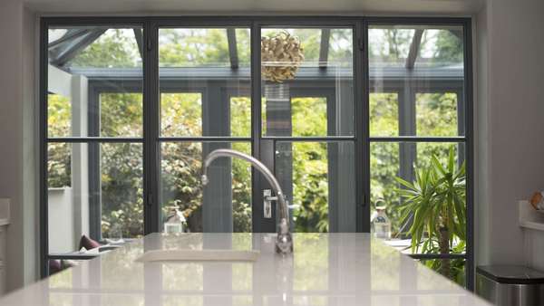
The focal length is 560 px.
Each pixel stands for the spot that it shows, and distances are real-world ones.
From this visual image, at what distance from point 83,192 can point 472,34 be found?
3.17 meters

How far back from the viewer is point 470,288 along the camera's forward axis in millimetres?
4242

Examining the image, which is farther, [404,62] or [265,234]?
[404,62]

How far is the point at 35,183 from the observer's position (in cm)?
421

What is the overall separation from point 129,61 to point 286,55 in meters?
1.20

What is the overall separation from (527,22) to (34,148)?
368 centimetres

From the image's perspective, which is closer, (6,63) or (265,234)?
(265,234)

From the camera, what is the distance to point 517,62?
3930mm

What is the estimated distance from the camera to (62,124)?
13.9 ft

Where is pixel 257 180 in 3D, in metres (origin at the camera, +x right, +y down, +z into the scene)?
(-0.11, 0.21, 4.21)

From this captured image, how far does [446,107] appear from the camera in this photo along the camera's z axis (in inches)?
167

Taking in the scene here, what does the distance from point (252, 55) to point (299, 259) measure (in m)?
2.76

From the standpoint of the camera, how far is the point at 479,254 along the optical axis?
4.19m

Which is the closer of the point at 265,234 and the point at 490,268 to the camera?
the point at 265,234

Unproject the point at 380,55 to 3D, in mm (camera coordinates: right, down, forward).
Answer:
(822, -739, 4254)

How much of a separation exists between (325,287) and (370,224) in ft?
10.1

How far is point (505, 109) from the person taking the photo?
3.91 metres

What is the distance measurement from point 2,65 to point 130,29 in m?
0.94

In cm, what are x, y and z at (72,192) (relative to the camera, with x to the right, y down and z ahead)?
(-150, 30, 422)

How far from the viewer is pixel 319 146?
421 centimetres

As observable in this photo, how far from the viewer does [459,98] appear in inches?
168
